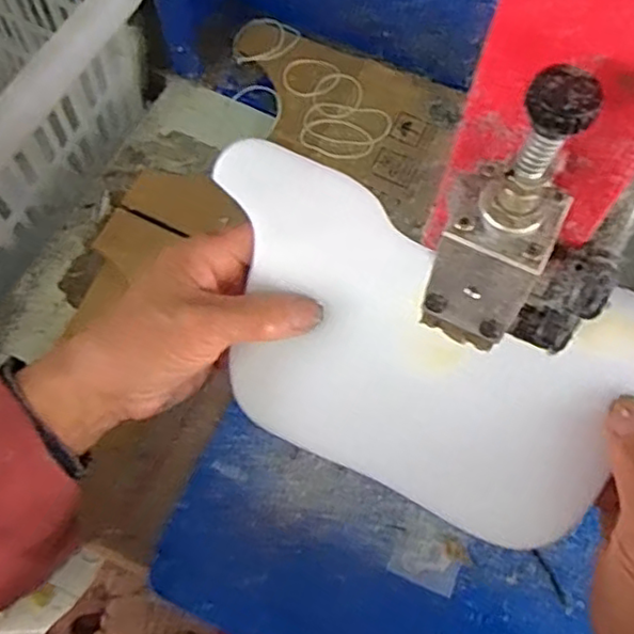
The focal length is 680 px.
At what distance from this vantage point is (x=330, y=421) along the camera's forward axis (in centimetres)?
35.2

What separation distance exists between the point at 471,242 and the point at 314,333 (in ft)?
0.462

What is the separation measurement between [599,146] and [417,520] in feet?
1.137

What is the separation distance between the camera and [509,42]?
0.192 meters

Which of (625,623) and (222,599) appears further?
(222,599)

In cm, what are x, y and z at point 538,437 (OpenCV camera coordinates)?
(10.8, 5.8, 33.7)

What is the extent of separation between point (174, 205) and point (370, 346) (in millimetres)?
329

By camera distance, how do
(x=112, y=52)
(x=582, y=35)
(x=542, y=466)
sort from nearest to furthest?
(x=582, y=35), (x=542, y=466), (x=112, y=52)

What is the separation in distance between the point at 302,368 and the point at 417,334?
2.42 inches

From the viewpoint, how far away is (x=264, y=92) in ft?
2.106

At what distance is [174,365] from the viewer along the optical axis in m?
0.329

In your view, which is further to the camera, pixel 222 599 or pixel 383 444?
pixel 222 599

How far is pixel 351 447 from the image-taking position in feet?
1.153

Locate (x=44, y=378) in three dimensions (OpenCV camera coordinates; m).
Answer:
(-0.130, 0.029, 0.331)

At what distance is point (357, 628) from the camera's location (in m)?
0.471

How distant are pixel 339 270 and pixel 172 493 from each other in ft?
0.802

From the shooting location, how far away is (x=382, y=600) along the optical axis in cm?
47.7

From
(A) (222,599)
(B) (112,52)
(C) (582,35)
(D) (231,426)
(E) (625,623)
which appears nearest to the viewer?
(C) (582,35)

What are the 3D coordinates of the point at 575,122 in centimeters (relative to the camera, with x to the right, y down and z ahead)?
(6.6, -5.0, 17.2)

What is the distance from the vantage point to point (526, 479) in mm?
337

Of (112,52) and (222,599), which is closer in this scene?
(222,599)

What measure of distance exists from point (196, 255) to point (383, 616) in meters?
0.286

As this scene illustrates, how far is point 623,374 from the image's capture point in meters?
0.324
